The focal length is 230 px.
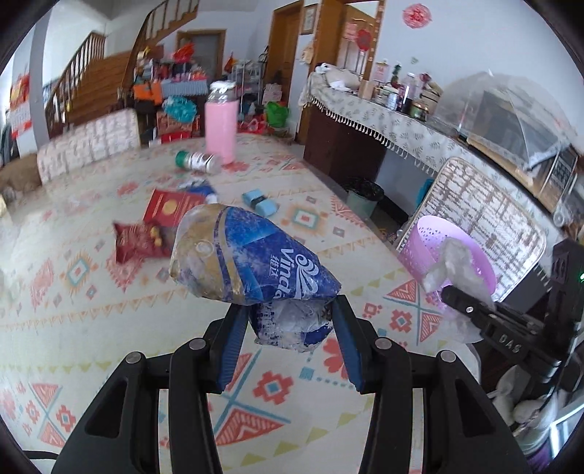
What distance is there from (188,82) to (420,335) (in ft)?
10.103

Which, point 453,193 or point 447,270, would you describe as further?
point 453,193

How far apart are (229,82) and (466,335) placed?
0.539 meters

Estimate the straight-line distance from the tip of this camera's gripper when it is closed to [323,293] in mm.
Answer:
31

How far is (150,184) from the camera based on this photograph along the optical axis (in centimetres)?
38.6

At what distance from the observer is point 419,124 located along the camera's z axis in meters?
0.811

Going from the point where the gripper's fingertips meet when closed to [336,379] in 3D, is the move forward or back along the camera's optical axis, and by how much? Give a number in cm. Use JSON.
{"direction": "forward", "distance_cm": 5.6}

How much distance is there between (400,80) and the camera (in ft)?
4.123

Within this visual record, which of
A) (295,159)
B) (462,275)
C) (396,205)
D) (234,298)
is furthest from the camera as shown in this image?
(396,205)

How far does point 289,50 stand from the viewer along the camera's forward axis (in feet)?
8.358

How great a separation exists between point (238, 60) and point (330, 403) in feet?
15.027

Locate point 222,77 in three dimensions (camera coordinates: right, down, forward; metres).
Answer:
(-1.378, -3.298, 3.449)

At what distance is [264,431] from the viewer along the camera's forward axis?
0.143m

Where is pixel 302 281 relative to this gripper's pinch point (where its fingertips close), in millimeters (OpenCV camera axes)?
(5, -17, -29)

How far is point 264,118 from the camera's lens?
8.931 feet

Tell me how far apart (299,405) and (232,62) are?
196.29 inches

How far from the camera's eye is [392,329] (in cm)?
23.2

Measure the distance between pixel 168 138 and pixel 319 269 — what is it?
8.856 ft

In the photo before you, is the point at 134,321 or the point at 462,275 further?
the point at 134,321

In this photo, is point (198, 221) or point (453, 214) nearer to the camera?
point (198, 221)

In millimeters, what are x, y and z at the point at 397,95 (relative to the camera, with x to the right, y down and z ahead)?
(565, -780, 905)

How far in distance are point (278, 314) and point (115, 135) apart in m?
0.776

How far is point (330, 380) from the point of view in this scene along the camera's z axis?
0.186 meters

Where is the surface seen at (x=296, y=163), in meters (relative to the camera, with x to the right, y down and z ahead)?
(0.014, -0.188, 0.514)

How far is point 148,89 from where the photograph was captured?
1.714m

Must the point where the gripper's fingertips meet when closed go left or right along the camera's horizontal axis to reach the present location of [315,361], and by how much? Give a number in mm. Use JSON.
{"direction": "right", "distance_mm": 25}

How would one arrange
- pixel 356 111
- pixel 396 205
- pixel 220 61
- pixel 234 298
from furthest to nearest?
1. pixel 220 61
2. pixel 396 205
3. pixel 356 111
4. pixel 234 298
